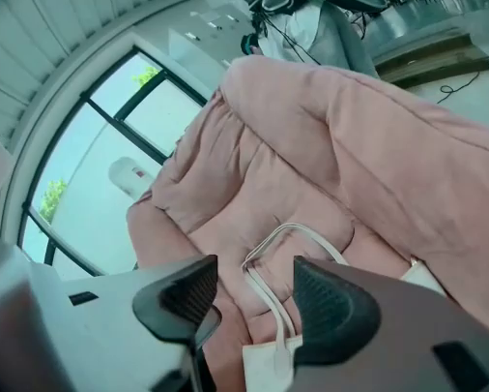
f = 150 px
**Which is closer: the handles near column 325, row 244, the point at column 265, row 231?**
handles near column 325, row 244

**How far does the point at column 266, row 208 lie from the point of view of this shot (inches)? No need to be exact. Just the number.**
14

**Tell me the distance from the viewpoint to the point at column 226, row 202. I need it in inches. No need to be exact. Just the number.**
17

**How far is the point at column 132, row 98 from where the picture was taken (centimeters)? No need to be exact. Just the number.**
138

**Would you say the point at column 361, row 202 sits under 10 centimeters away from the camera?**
No.

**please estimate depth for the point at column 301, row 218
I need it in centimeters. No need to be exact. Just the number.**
32

